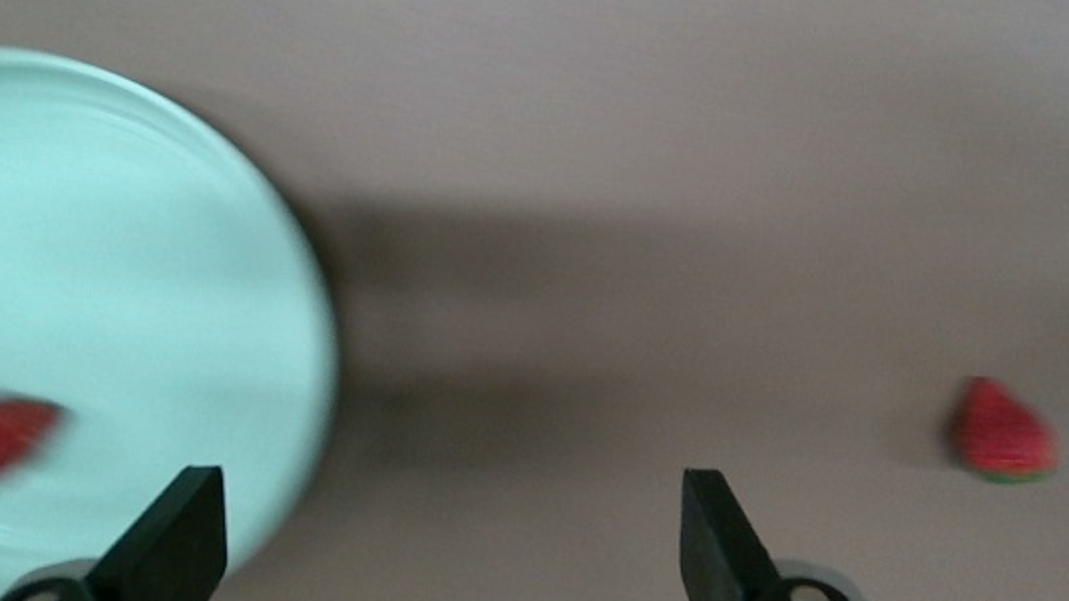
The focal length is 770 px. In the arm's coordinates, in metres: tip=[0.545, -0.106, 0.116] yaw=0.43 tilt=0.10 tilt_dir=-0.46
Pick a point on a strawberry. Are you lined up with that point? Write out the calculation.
Strawberry: pixel (1002, 426)
Spot straight below the gripper: (455, 307)
Offset right in the image ≈ 0.206 m
Offset up in the image ≈ -0.049 m
Image right, in the arm's axes = (cos(yaw), sin(yaw)) = (cos(0.43), sin(0.43)) = (0.909, 0.417)
Image up, in the arm's axes = (-sin(yaw), cos(yaw)) = (-0.417, 0.909)
Move = offset right × image right + offset up × image up = 0.206 × (0.909, 0.417) + (-0.049) × (-0.417, 0.909) = (0.208, 0.041) m
Goal = tip + move = (0.545, -0.106) + (0.208, 0.041) = (0.753, -0.065) m
Distance to move = √(0.208² + 0.041²) = 0.212 m
Lined up (within 0.02 m)? 0.212 ≥ 0.02, so no
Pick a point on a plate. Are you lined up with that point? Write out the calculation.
Plate: pixel (78, 265)
Spot straight below the gripper: (455, 307)
Offset right in the image ≈ -0.133 m
Offset up in the image ≈ 0.021 m
Image right, in the arm's axes = (cos(yaw), sin(yaw)) = (cos(0.43), sin(0.43)) = (0.909, 0.417)
Image up, in the arm's axes = (-sin(yaw), cos(yaw)) = (-0.417, 0.909)
Move = offset right × image right + offset up × image up = -0.133 × (0.909, 0.417) + 0.021 × (-0.417, 0.909) = (-0.130, -0.036) m
Goal = tip + move = (0.545, -0.106) + (-0.130, -0.036) = (0.415, -0.142) m
Distance to move = √((-0.130)² + (-0.036)²) = 0.135 m
Lined up (within 0.02 m)? 0.135 ≥ 0.02, so no
